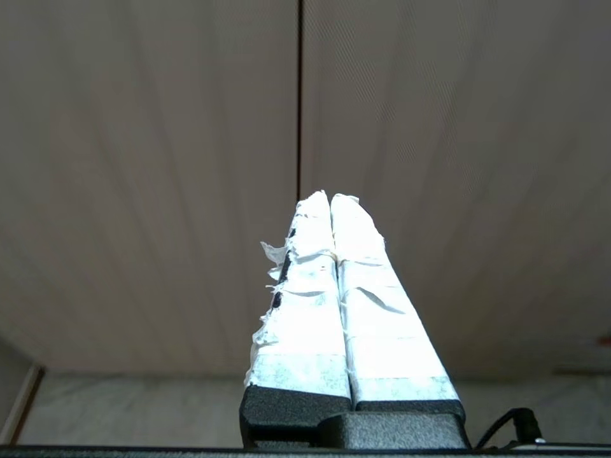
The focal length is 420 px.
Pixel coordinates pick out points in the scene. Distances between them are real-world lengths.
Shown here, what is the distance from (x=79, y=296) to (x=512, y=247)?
0.481 metres

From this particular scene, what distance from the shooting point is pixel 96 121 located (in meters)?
0.290

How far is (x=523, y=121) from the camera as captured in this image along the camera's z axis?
0.290m

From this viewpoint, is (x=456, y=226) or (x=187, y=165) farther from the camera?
(x=456, y=226)

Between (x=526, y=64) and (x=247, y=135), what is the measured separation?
0.604 feet

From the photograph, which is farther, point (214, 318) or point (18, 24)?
point (214, 318)

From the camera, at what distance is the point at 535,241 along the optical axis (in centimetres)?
39.8

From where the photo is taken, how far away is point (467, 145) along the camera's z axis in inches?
12.08

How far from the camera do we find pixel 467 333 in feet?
1.838

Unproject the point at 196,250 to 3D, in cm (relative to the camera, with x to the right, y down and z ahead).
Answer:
(-10.7, 2.2, 41.2)

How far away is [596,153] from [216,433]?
649 mm

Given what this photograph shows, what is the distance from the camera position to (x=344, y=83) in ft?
0.874

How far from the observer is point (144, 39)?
0.803ft

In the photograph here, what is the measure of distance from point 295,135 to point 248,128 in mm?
34

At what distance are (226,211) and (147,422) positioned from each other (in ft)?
1.665

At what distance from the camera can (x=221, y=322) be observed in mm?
536

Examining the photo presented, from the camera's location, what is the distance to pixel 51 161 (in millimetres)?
321

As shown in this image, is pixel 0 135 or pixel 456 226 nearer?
pixel 0 135

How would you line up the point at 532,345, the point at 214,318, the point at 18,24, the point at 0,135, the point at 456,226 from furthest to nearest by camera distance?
the point at 532,345 → the point at 214,318 → the point at 456,226 → the point at 0,135 → the point at 18,24

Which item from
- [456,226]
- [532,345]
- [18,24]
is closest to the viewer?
[18,24]

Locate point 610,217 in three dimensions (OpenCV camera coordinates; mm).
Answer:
(270, -10, 373)

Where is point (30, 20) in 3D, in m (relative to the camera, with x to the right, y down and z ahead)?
(-0.158, -0.120, 0.236)

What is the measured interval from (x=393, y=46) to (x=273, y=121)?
9.1 cm
